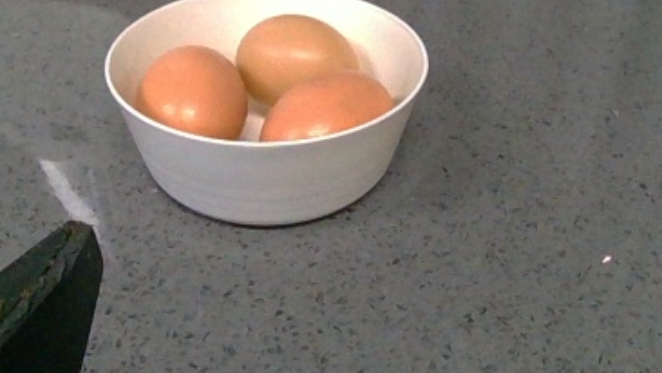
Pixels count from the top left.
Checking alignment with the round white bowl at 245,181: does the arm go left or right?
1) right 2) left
2
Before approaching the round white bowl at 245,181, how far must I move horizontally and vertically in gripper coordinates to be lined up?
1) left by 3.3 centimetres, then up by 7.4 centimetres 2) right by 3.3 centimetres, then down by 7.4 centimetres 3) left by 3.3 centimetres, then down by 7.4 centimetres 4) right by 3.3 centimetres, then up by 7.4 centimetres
3
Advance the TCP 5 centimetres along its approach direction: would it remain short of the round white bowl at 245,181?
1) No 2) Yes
2
